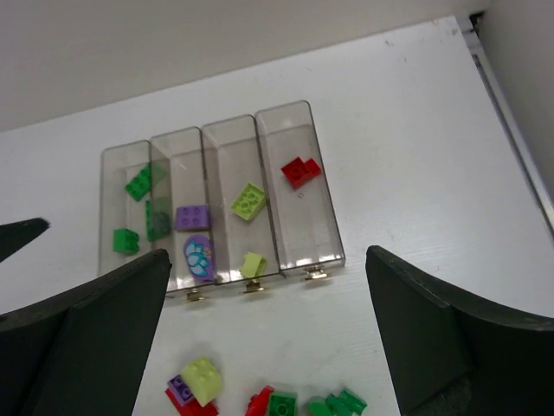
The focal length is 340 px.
Operator: Checking: how far is the surface at <32, 138> from my camera right now?
[A] 60.4 cm
[B] 122.7 cm
Robot: [A]
Operator: Please report the distance between the lens and the surface at <71, 184>.
[A] 56.3 cm
[B] 227.9 cm
[C] 113.3 cm
Robot: [A]
Operator: Which is closer to the camera if you compare the surface at <539, 122> and the surface at <471, 18>?
[A] the surface at <471, 18>
[B] the surface at <539, 122>
Robot: [B]
Operator: What distance separates the surface at <201, 242> from the camera?
[A] 268.0 cm
[B] 82.8 cm
[C] 46.0 cm
[D] 149.0 cm
Robot: [C]
